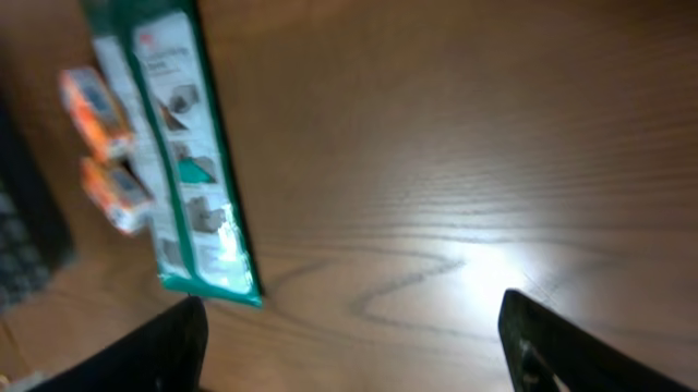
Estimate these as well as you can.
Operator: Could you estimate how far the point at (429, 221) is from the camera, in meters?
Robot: approximately 0.242 m
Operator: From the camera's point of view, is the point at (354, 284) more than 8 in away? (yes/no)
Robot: yes
